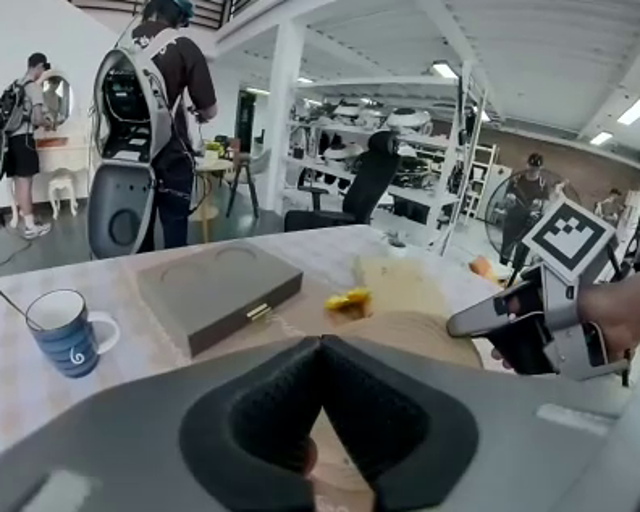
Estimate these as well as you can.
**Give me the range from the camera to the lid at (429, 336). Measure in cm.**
It's 28 centimetres away.

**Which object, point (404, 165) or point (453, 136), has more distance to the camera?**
Point (404, 165) is the more distant one.

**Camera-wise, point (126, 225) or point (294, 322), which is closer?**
Point (294, 322) is closer to the camera.

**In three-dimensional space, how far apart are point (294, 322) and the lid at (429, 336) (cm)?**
Best guess: 22 centimetres.

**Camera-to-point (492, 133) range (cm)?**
463 centimetres.

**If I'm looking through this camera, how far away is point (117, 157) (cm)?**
It's roughly 80 centimetres from the lens.

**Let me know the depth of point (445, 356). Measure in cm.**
25 centimetres.

